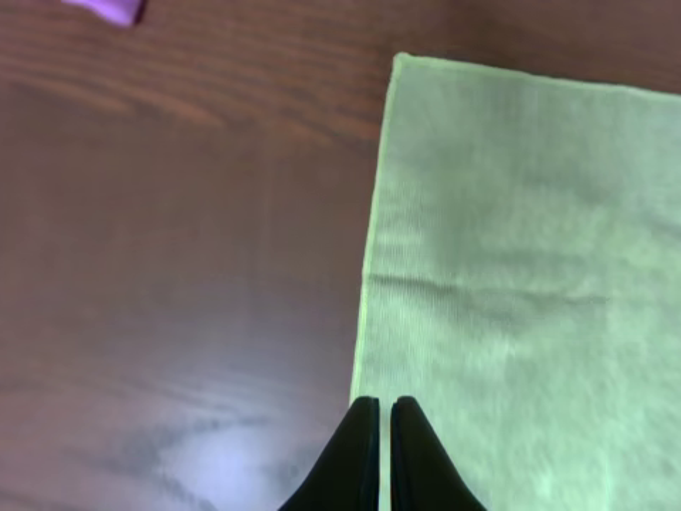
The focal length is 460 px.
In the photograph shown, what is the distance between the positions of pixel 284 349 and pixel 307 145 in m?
0.134

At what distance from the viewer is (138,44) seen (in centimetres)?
31.6

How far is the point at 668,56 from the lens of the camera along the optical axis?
0.309 metres

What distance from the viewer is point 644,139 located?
30.4 cm

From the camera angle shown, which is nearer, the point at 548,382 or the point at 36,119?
the point at 548,382

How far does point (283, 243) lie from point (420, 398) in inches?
5.28

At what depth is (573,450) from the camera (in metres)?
0.289

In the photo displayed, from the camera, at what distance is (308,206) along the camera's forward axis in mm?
306

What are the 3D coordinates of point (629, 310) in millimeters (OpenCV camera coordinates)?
(196, 37, 296)

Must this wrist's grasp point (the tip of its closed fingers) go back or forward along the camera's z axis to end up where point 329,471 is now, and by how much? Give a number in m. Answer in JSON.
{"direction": "back", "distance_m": 0.032}

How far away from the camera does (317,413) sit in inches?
11.63

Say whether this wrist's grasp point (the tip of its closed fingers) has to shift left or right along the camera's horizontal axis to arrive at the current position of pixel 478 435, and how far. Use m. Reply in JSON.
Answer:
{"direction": "right", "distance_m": 0.082}

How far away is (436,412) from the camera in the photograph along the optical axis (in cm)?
29.4

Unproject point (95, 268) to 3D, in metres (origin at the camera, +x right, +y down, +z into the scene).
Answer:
(-0.154, 0.009, 0.306)

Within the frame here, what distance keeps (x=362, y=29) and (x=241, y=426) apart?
274mm

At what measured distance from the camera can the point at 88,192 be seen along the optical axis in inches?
12.18

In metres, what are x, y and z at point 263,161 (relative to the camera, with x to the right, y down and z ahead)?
(-0.050, -0.062, 0.309)

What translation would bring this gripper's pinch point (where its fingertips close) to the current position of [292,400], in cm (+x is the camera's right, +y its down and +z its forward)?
(-3.7, 5.9, 20.2)

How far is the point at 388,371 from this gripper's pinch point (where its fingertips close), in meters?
0.207

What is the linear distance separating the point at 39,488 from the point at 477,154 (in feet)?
1.142

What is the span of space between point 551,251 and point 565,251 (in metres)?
0.010

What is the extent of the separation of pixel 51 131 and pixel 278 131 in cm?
14.5

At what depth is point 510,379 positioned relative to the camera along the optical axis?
0.294 metres
